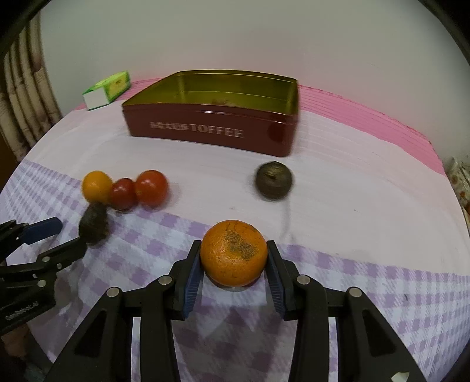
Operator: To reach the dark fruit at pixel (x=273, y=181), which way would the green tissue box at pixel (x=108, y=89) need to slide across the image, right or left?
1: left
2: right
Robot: 2
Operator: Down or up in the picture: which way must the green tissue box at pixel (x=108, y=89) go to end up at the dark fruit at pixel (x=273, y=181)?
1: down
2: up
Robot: 1
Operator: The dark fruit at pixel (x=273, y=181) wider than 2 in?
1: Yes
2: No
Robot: 2
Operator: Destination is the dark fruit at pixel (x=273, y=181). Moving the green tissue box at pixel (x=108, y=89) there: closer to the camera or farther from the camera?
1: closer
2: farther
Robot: 1
